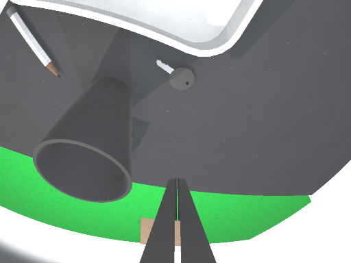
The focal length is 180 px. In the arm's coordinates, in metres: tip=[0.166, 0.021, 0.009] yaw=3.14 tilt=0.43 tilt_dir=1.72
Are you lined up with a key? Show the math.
Key: at (178, 76)
Where the gripper would land: (170, 107)
Gap right in the picture ≈ 0.010 m
Gap up in the picture ≈ 0.043 m
Picture right, in the arm's axes = (cos(yaw), sin(yaw)) = (cos(3.14), sin(3.14)) = (-1.000, 0.002)
Picture up, in the arm's axes = (-sin(yaw), cos(yaw)) = (-0.002, -1.000)
Move = gap right × picture right + gap up × picture up = 0.010 × (-1.000, 0.002) + 0.043 × (-0.002, -1.000) = (-0.010, -0.043) m
Target = tip + move = (0.166, 0.021) + (-0.010, -0.043) = (0.156, -0.022) m
Length of the move = √((-0.010)² + (-0.043)²) = 0.044 m
Lined up (within 0.02 m)? 0.044 ≥ 0.02, so no
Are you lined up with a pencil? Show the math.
Pencil: at (31, 40)
Where the gripper would land: (170, 107)
Gap right in the picture ≈ -0.148 m
Gap up in the picture ≈ 0.111 m
Picture right, in the arm's axes = (cos(yaw), sin(yaw)) = (cos(3.14), sin(3.14)) = (-1.000, 0.002)
Picture up, in the arm's axes = (-sin(yaw), cos(yaw)) = (-0.002, -1.000)
Move = gap right × picture right + gap up × picture up = -0.148 × (-1.000, 0.002) + 0.111 × (-0.002, -1.000) = (0.148, -0.111) m
Target = tip + move = (0.166, 0.021) + (0.148, -0.111) = (0.314, -0.090) m
Length of the move = √(0.148² + (-0.111)²) = 0.185 m
Lined up (within 0.02 m)? 0.185 ≥ 0.02, so no
